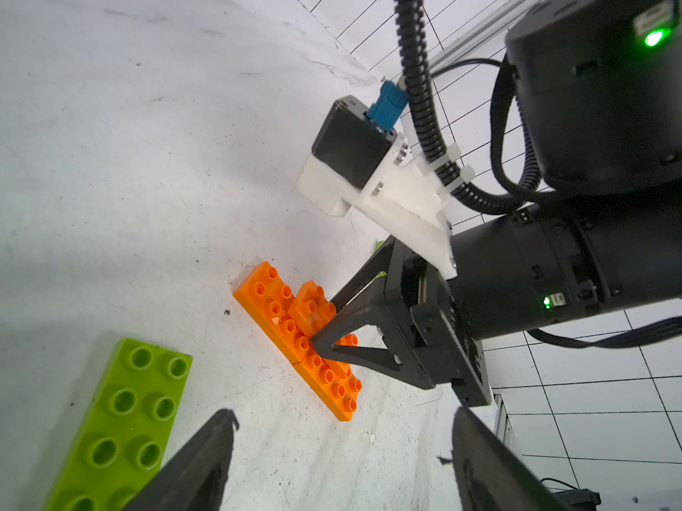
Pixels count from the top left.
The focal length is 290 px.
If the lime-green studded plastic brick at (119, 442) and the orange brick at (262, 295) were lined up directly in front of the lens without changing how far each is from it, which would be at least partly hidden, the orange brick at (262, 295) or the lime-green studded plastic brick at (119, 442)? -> The orange brick
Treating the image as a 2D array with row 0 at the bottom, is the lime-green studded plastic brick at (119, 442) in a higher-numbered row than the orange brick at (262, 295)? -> No
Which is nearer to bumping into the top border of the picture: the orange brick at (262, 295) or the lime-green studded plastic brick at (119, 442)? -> The orange brick
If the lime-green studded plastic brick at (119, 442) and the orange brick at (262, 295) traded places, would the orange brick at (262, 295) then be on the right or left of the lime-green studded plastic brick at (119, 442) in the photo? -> Left
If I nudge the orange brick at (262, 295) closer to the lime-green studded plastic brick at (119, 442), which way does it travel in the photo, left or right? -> Left
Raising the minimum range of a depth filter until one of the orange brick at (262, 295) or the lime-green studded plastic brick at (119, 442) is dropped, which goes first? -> The lime-green studded plastic brick
